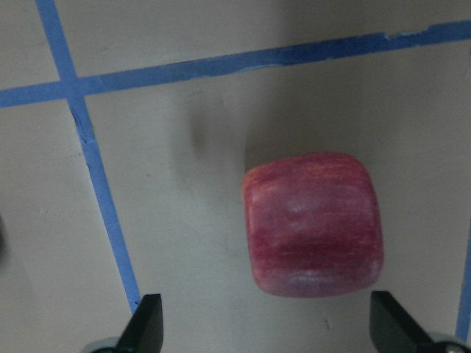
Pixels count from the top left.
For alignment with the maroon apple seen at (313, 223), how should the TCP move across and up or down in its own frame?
2.3 centimeters to the right, 3.5 centimeters up
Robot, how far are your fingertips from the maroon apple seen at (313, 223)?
4.3 centimeters
